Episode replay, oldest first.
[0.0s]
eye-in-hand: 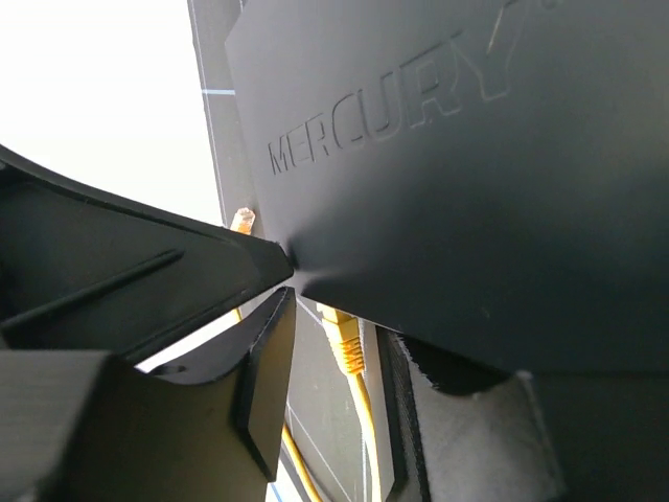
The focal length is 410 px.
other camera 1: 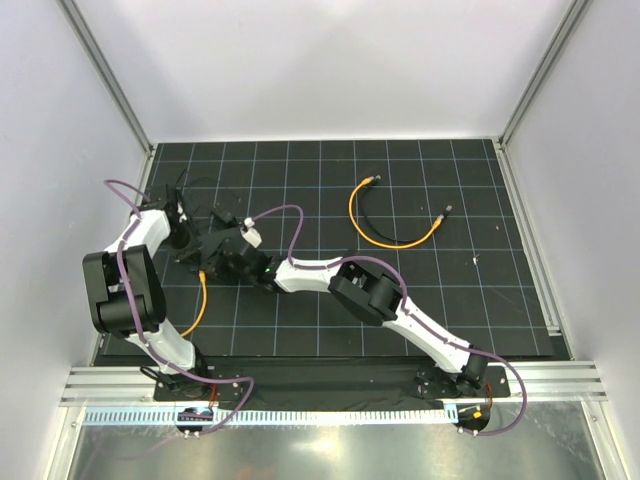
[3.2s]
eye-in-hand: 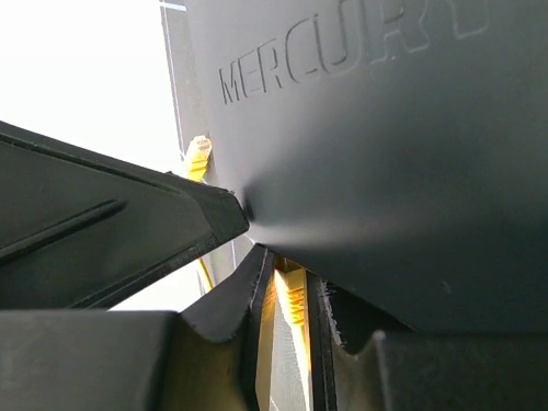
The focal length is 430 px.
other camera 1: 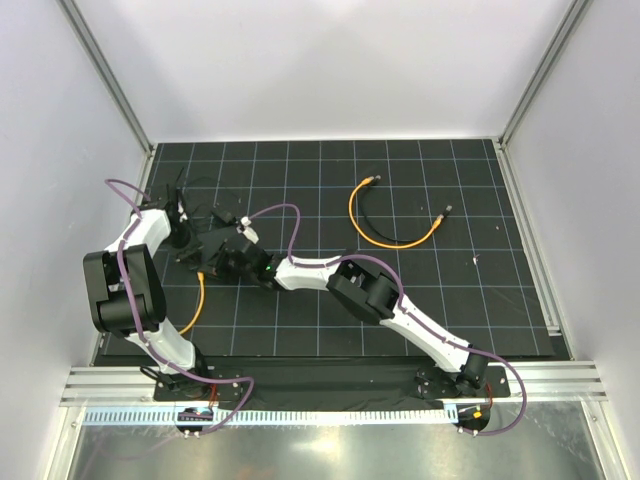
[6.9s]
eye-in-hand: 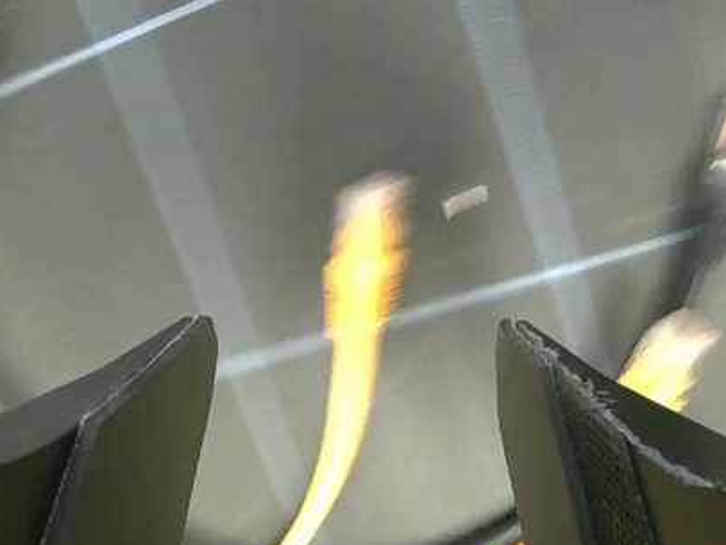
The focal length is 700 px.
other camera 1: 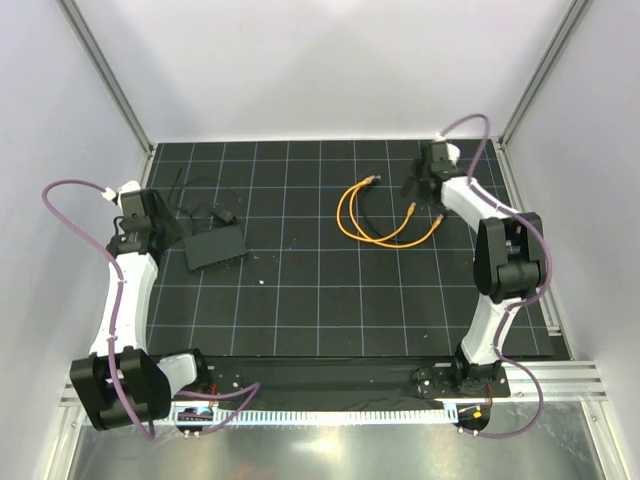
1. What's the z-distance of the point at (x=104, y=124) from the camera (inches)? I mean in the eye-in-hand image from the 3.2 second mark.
The depth is 14.5 in.
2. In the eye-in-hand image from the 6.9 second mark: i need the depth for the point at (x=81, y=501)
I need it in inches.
Its depth is about 3.2 in.
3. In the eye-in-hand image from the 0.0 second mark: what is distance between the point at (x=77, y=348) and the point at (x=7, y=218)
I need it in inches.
It's about 1.6 in.
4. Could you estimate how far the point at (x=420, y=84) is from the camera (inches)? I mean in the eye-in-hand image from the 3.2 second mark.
2.4 in, roughly.
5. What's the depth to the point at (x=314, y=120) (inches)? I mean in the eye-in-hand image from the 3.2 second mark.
About 3.6 in.
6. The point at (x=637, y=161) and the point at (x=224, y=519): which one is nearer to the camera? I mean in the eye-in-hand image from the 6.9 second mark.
The closer one is the point at (x=637, y=161).
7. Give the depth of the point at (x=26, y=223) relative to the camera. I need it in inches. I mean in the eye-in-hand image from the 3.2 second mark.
4.5 in, roughly.
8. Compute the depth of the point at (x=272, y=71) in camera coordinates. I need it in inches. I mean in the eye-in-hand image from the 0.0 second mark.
Close to 4.8 in.
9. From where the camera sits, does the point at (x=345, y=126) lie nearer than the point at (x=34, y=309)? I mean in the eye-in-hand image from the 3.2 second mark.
Yes.
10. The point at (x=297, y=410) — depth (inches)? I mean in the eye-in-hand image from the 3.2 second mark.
It's about 8.8 in away.
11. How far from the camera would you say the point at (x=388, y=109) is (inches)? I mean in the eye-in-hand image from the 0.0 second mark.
Its depth is about 3.0 in.
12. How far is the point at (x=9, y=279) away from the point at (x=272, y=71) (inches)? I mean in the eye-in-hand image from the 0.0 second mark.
I get 3.7 in.
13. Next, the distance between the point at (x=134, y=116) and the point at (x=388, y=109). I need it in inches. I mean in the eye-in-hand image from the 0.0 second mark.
Roughly 12.9 in in a straight line.
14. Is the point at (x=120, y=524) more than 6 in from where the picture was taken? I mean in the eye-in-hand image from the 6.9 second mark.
No.
